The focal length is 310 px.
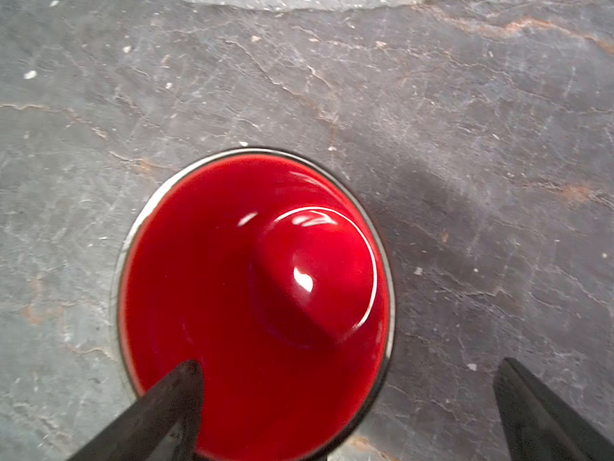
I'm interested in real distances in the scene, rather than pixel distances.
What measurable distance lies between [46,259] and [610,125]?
358mm

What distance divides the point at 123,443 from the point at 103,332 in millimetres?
152

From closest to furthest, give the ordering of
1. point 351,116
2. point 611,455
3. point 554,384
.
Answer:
point 611,455 < point 554,384 < point 351,116

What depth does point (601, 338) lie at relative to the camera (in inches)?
5.93

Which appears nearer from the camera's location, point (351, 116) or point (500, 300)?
point (500, 300)

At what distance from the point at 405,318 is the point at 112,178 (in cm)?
20.3

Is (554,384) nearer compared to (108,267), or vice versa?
(554,384)

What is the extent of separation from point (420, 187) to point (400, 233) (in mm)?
29

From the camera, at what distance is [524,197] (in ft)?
0.56

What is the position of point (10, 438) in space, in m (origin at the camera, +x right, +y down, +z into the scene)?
(-0.158, 0.104, 0.203)

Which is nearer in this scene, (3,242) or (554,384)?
(554,384)

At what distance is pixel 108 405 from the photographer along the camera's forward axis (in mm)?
196

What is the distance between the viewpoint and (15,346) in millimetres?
214

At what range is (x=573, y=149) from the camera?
168mm

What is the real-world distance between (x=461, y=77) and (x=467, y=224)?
93mm

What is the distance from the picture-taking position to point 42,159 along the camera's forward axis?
23.6 cm

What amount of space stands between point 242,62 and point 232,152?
15.3cm

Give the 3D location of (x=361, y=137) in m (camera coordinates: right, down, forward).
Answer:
(0.036, -0.056, 0.196)

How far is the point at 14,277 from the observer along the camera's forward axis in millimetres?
223

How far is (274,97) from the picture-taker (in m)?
0.21

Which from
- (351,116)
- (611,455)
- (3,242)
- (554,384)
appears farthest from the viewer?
(3,242)

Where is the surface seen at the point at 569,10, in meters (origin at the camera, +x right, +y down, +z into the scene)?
(0.180, -0.140, 0.183)

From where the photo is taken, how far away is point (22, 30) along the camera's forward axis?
10.36 inches
